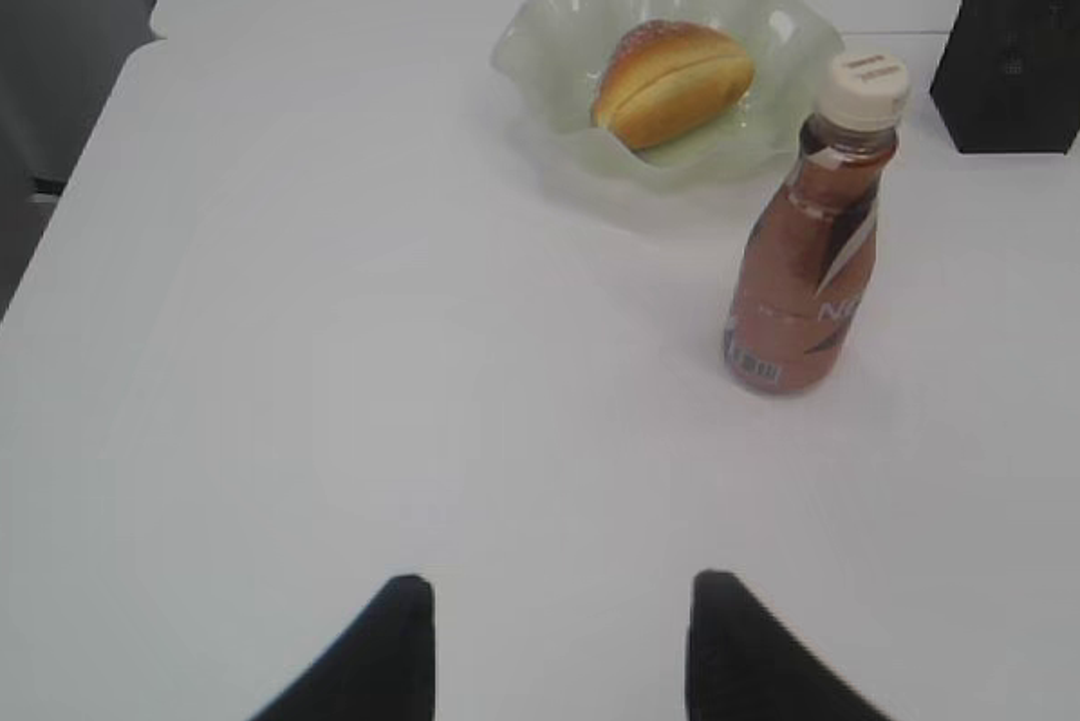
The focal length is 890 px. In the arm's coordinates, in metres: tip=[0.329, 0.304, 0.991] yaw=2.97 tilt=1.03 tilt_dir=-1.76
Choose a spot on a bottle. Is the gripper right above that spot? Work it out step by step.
Bottle: pixel (810, 253)
Spot straight below the gripper: below the picture
Error right in the picture ≈ 0.110 m
Error up in the picture ≈ 0.229 m
Picture right, in the arm's axes = (cos(yaw), sin(yaw)) = (cos(2.97), sin(2.97)) = (-0.985, 0.171)
Picture up, in the arm's axes = (-sin(yaw), cos(yaw)) = (-0.171, -0.985)
Move = error right × picture right + error up × picture up = 0.110 × (-0.985, 0.171) + 0.229 × (-0.171, -0.985) = (-0.148, -0.207) m
Goal = tip + move = (0.329, 0.304) + (-0.148, -0.207) = (0.181, 0.097) m
Length of the move = √((-0.148)² + (-0.207)²) = 0.254 m
Lined up (within 0.02 m)? 0.254 ≥ 0.02, so no
